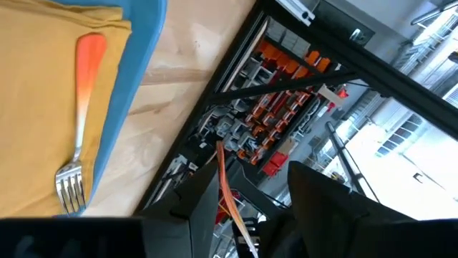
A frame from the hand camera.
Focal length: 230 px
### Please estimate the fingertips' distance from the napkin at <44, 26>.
The gap is 14.9 cm.

